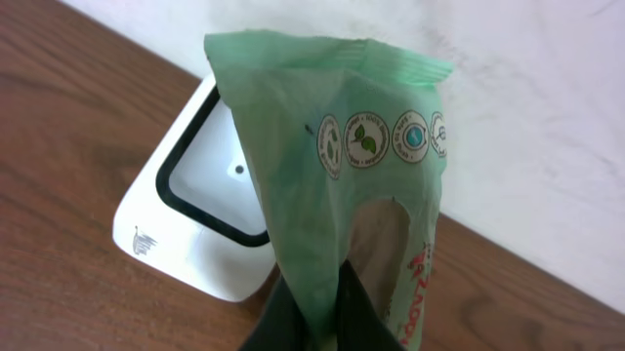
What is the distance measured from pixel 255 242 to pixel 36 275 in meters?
0.129

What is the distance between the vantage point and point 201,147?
177 millimetres

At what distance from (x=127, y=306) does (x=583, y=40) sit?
308mm

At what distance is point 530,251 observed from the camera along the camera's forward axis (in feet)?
1.160

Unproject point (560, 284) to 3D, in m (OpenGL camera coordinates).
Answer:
(0.309, -0.136, -0.386)

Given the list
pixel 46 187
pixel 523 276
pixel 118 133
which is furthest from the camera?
pixel 523 276

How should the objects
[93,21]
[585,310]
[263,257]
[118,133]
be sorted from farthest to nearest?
[585,310], [93,21], [118,133], [263,257]

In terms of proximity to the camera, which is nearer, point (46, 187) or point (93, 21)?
point (46, 187)

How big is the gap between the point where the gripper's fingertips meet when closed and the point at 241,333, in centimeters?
14.9

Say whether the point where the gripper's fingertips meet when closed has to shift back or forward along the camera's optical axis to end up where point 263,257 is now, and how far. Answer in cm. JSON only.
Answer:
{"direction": "forward", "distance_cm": 8.2}

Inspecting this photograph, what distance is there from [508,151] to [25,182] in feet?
1.118

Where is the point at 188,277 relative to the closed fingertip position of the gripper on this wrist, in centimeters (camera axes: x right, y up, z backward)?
(-7.5, -3.0, -10.2)

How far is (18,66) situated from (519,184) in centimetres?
40.1

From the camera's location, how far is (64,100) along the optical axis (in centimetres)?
22.4

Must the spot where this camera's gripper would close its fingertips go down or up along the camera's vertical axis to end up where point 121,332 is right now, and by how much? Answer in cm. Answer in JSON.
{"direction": "down", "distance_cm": 6.1}

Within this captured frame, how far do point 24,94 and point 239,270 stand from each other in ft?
0.638

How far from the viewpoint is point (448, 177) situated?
0.295 m

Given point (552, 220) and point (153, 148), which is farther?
point (552, 220)

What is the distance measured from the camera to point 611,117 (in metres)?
0.204

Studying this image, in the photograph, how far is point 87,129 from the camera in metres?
0.224

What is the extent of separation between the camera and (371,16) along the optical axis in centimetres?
19.6

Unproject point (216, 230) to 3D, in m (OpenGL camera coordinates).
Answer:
(-0.050, -0.031, -0.171)

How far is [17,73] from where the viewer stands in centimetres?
21.8

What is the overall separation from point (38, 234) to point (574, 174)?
14.95 inches

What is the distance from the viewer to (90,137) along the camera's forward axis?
22.2 cm

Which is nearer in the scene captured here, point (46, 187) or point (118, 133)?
point (46, 187)

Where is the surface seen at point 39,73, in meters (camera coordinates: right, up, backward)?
(-0.193, 0.072, -0.224)
